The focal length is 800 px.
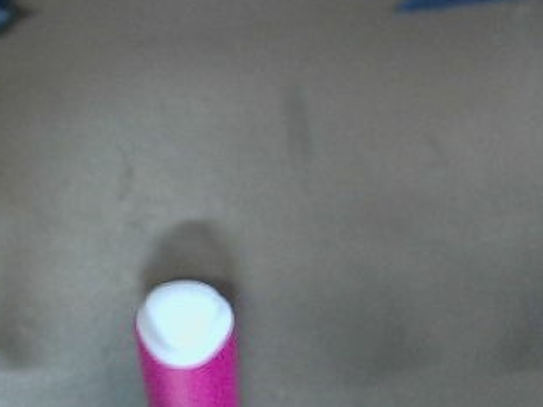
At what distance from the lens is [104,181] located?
0.373ft

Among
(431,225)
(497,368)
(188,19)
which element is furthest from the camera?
(497,368)

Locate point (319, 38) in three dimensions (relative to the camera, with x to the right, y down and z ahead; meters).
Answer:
(0.006, -0.021, 0.102)

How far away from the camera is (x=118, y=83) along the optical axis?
0.103 m

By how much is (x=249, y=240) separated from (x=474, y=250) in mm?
35

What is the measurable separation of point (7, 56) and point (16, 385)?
70mm

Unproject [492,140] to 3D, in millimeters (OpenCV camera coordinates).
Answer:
(30, -9, 115)

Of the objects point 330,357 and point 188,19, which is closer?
point 188,19

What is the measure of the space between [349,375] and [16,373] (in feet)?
0.199

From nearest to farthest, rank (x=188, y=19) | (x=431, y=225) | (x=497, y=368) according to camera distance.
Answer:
(x=188, y=19) → (x=431, y=225) → (x=497, y=368)

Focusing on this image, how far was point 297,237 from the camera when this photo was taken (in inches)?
4.89

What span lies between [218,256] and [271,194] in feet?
0.049

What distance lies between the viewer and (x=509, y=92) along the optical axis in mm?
110

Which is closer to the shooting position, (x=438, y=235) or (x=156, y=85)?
(x=156, y=85)

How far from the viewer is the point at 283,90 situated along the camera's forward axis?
0.106 m

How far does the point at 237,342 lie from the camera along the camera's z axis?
0.140 meters

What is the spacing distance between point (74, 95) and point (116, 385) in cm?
6.4

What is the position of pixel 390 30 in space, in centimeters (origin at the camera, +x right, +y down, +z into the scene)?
(1.5, -2.2, 10.2)

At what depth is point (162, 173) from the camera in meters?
0.113

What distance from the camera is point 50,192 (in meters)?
0.114

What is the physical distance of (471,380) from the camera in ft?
0.497

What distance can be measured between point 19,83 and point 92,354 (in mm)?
57

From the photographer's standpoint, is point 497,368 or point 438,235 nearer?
point 438,235
